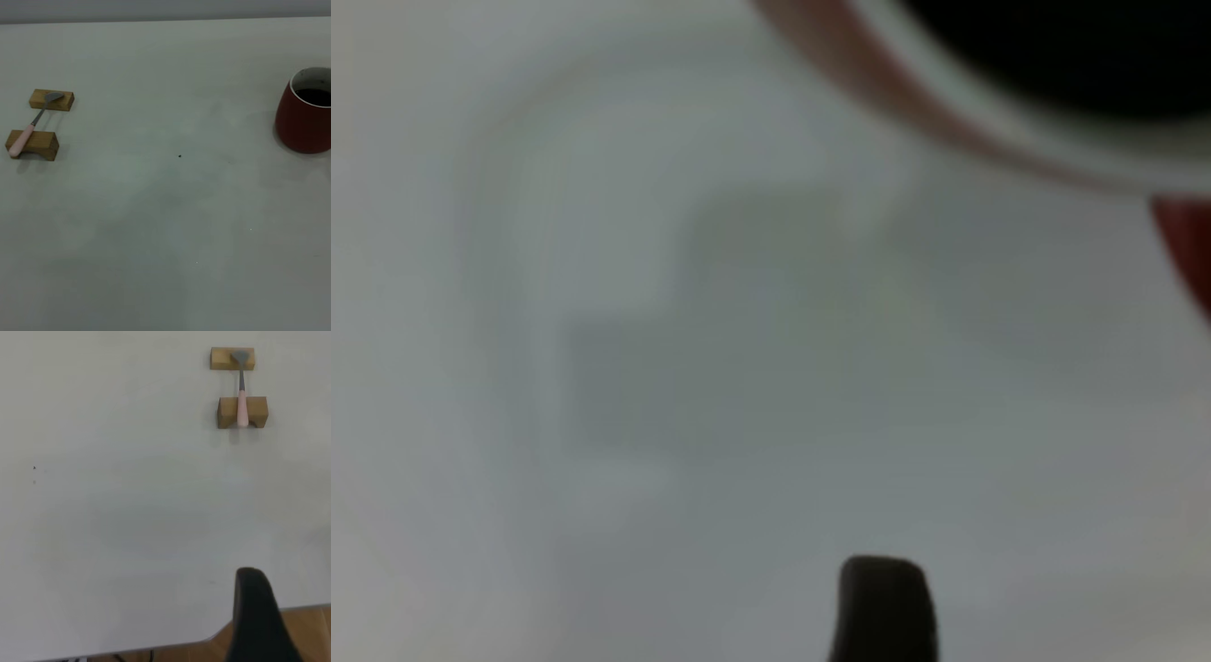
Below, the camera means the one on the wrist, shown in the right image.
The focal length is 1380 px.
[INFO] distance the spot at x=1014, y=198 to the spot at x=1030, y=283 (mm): 15
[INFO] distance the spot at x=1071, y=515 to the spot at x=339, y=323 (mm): 135
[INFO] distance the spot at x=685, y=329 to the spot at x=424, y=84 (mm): 60
